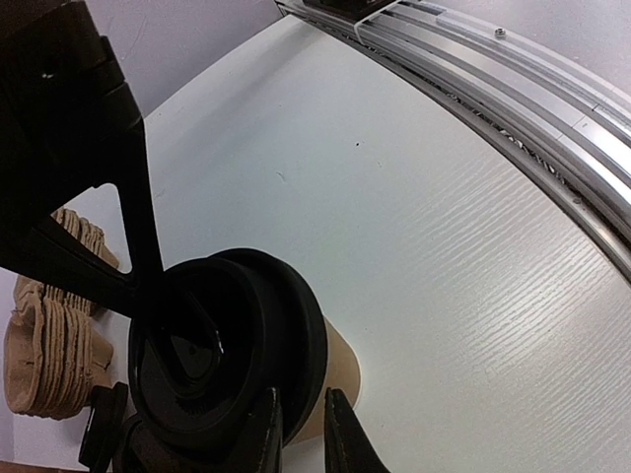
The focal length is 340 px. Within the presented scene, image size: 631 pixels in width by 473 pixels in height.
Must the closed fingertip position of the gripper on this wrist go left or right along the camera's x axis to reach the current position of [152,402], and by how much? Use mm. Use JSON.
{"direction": "left", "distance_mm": 57}

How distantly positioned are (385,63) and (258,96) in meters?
0.159

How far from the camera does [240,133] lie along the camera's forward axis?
1.192 ft

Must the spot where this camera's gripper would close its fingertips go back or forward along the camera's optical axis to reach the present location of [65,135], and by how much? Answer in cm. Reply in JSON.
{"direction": "back", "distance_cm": 4.3}

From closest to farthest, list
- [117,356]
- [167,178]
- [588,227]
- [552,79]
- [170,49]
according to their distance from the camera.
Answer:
1. [588,227]
2. [552,79]
3. [117,356]
4. [167,178]
5. [170,49]

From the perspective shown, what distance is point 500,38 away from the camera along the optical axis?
0.241 metres

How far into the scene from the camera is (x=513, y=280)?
6.48 inches

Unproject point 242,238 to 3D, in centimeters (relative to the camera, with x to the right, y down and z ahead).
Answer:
(-5.3, 0.7, 27.7)

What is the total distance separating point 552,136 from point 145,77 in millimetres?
650

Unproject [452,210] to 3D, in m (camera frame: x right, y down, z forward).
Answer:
(0.095, -0.013, 0.204)

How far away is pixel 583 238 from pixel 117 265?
0.436 m

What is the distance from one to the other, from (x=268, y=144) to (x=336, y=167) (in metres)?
0.092

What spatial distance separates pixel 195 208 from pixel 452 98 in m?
0.267

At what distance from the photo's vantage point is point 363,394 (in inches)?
6.79

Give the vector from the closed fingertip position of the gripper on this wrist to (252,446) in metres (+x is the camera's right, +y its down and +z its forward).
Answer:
(-0.011, -0.006, -0.031)

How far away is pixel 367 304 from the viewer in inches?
7.87

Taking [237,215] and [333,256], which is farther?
[237,215]

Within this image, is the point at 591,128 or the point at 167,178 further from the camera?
the point at 167,178

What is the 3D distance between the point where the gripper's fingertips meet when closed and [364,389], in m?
0.095

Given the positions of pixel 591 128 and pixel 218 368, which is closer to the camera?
pixel 218 368

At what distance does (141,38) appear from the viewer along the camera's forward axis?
0.500m

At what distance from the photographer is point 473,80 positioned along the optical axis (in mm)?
236

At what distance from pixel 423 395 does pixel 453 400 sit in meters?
0.017

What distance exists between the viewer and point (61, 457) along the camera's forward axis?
24.6 centimetres

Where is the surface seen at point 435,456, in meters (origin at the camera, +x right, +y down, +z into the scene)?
(0.067, 0.116, 0.137)

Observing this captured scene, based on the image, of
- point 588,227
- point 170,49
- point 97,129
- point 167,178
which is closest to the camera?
point 97,129

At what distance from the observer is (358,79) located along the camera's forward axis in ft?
1.049
